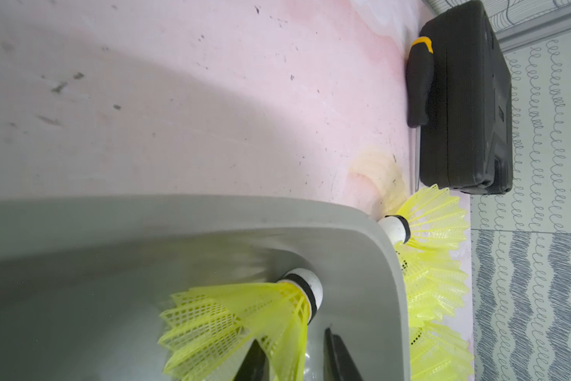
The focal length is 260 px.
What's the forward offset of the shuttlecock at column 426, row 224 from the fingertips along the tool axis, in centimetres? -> 13.7 cm
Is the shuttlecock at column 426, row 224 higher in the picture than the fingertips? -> yes
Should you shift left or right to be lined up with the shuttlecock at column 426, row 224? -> right
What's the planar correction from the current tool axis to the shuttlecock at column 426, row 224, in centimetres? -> 11.6 cm to the right, 3.0 cm down
